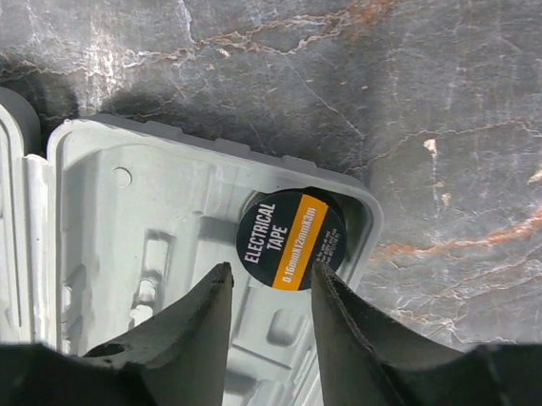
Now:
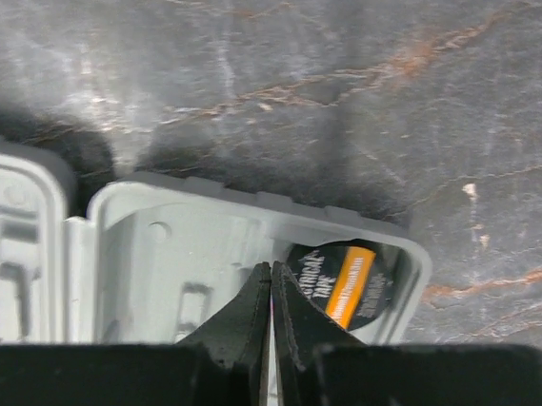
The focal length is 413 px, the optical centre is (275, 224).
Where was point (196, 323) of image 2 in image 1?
[159, 272]
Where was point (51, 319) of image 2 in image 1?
[16, 258]
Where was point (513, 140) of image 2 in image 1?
[474, 95]
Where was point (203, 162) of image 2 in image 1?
[164, 108]
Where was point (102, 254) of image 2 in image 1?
[62, 194]
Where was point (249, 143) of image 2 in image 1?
[209, 89]
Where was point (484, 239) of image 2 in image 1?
[445, 197]
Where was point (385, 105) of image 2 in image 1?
[344, 54]
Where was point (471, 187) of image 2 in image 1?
[431, 143]
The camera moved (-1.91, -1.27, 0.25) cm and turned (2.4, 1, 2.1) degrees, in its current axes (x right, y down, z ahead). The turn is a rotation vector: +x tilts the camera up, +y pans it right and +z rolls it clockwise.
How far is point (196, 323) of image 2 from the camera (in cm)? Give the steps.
Same point in image 1: (159, 272)
Lens distortion: small
Without the rotation = (159, 272) rotated by (-2.4, -1, -2.1) degrees = (153, 294)
Disparity in x = 153 - 196 = -43 px
Pixels from centre = 153 - 275 = -122 px
Depth = (focal length * move right - pixels from centre * move ahead) / disparity = (413 * (-1.91) - (-122) * 0.25) / (-43) = (-788.83 - (-30.5)) / (-43) = -758.33 / (-43) = 17.6 cm
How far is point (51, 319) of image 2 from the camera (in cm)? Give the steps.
Same point in image 1: (16, 258)
Lens distortion: small
Without the rotation = (16, 258) rotated by (-2.4, -1, -2.1) degrees = (6, 286)
Disparity in x = 6 - 51 = -45 px
Pixels from centre = 6 - 275 = -269 px
Depth = (focal length * move right - pixels from centre * move ahead) / disparity = (413 * (-1.91) - (-269) * 0.25) / (-45) = (-788.83 - (-67.25)) / (-45) = -721.58 / (-45) = 16.0 cm
